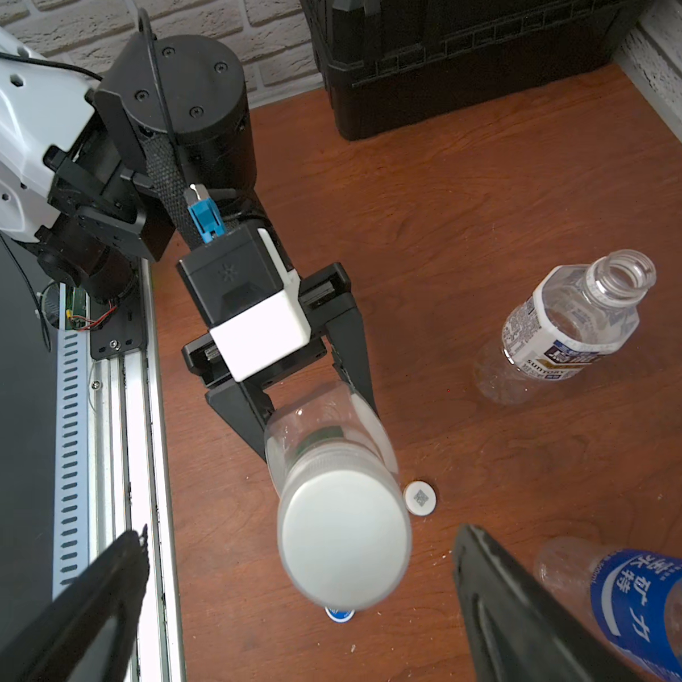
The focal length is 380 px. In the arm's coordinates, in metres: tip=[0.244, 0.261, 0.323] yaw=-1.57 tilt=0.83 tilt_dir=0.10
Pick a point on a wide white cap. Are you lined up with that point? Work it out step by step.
Wide white cap: at (344, 546)
Where the gripper would land if it went straight down: (309, 547)
Offset right in the picture ≈ 0.009 m
Offset up in the picture ≈ 0.000 m
Picture right, in the arm's axes = (cos(yaw), sin(yaw)) = (cos(-1.57), sin(-1.57)) = (0.001, -1.000)
Picture up, in the arm's axes = (-sin(yaw), cos(yaw)) = (1.000, 0.001)
Move = offset right × picture right + offset up × picture up = 0.009 × (0.001, -1.000) + 0.000 × (1.000, 0.001) = (0.000, -0.009) m
Goal = tip + move = (0.244, 0.261) + (0.000, -0.009) = (0.244, 0.252) m
Length of the move = √(0.000² + (-0.009)²) = 0.009 m
Lined up (within 0.02 m)? 0.009 < 0.02, so yes
